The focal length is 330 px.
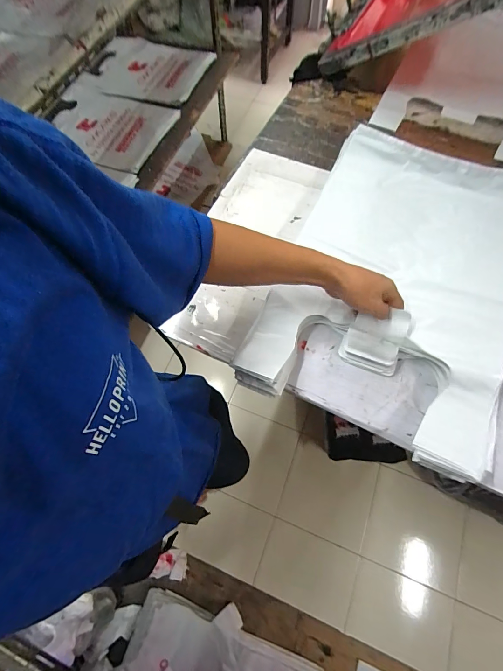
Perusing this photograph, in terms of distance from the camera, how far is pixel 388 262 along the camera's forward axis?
1.833 ft

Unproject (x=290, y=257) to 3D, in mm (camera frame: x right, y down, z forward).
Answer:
(49, -99, 411)

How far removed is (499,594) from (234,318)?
1.305 metres

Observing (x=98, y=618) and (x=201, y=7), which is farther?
(x=201, y=7)

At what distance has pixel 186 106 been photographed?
1295 mm

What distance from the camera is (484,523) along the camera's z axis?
3.785 ft

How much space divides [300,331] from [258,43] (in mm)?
2213

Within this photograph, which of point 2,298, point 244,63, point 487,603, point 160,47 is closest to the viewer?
point 2,298

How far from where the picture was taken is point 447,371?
0.474 meters

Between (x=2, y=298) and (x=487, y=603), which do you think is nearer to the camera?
(x=2, y=298)

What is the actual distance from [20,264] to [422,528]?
4.662 feet

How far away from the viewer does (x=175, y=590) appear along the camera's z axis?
1091mm

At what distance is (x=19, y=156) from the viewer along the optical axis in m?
0.171

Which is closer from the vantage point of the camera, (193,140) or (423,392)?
(423,392)

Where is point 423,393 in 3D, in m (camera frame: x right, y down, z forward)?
(0.262, 0.088, 0.504)

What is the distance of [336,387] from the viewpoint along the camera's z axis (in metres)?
0.506

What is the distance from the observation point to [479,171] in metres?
0.610

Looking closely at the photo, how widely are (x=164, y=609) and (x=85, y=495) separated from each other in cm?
101.8

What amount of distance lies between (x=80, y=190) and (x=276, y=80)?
2512 millimetres

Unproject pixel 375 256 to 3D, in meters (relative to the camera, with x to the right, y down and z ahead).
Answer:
(0.216, -0.138, 0.566)

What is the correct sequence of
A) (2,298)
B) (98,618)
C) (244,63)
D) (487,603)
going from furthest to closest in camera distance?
(244,63) > (487,603) > (98,618) > (2,298)

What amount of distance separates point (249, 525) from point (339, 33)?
150.3 cm

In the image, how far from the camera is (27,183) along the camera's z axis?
173 mm
